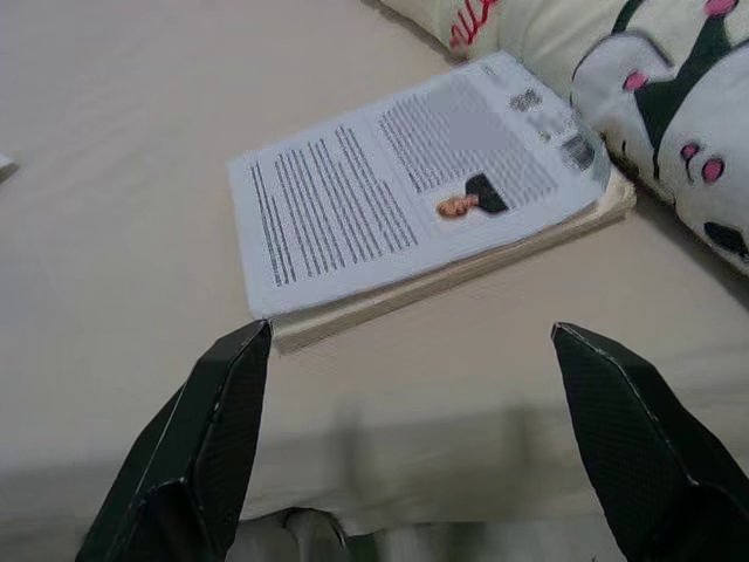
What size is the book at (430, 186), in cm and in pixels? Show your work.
Physical size ≈ 20.3 cm
Edges: (242, 262), (583, 125)
Apparent size = √((583 - 242)² + (262 - 125)²) = 367 px
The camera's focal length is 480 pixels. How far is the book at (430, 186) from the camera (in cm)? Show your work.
Depth = focal length × physical size / apparent size = 480 × 20.3 / 367 = 26.6 cm
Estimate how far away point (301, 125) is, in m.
0.350
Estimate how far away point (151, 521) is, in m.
0.062
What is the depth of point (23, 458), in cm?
25.3
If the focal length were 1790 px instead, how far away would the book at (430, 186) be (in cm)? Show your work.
Depth = focal length × physical size / apparent size = 1790 × 20.3 / 367 = 99.0 cm
